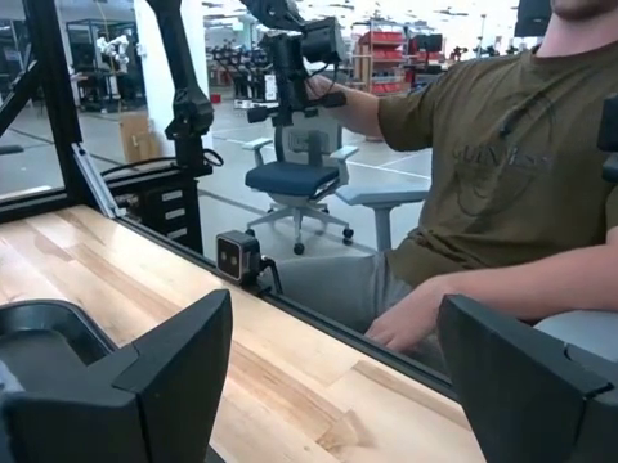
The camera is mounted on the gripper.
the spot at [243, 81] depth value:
414.5cm
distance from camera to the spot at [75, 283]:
47.3cm
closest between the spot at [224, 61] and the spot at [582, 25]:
the spot at [582, 25]
